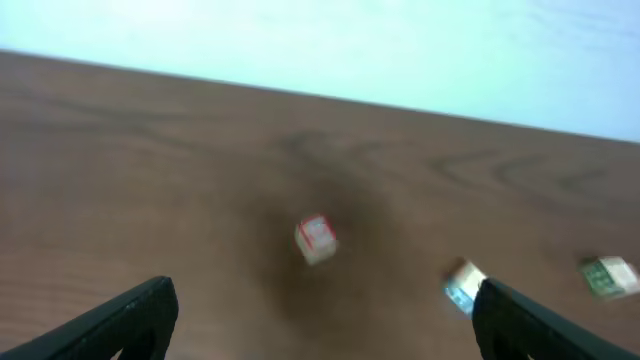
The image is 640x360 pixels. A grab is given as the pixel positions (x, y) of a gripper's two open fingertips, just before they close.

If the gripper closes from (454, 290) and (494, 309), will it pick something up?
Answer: No

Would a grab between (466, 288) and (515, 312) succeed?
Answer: No

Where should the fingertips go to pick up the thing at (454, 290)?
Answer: [[437, 281], [477, 295]]

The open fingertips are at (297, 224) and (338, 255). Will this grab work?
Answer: Yes

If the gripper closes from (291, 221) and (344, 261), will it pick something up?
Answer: Yes

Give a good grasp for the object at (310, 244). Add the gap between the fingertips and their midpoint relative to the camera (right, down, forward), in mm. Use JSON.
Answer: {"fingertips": [[293, 253], [335, 230]], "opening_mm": 52, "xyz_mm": [-8, 64, 341]}

